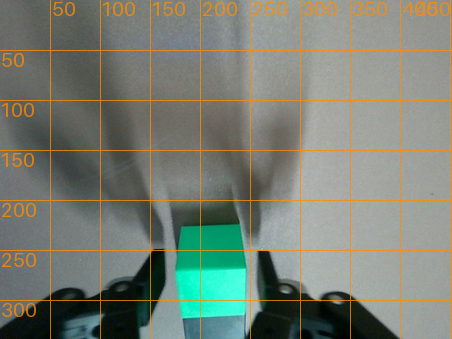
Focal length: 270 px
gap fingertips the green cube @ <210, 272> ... 4.8 centimetres
